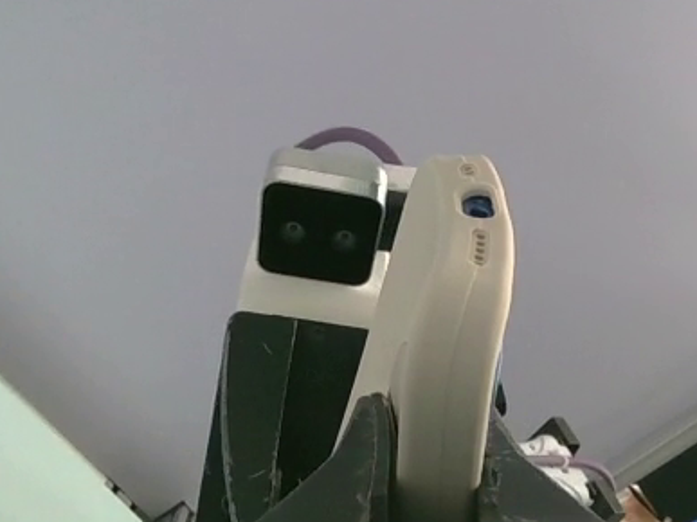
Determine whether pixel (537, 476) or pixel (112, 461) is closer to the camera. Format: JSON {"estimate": "pixel (537, 476)"}
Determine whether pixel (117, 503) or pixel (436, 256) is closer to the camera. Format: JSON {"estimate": "pixel (436, 256)"}
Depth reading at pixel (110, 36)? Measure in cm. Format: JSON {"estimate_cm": 74.6}
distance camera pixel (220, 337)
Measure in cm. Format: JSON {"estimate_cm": 82.0}
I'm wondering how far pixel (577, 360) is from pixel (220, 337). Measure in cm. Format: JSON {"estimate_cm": 42.8}
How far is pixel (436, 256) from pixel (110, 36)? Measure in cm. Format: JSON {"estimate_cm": 72.0}
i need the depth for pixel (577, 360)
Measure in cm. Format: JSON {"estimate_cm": 83.9}
